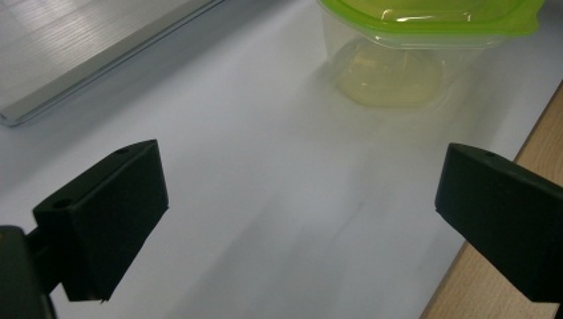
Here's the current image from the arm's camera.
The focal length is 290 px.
The front-to-back separation from the point at 468,289 back to the point at 221,69 is 7.3 centimeters.
Along the camera's viewing axis, the point at 312,217 is 14.1 centimeters out.
Going straight from the point at 209,267 to the tub near 399,60 covers 17.7 centimeters.
Measured from the camera, the farther of the tub near 399,60 and the point at 401,124 is the tub near 399,60.
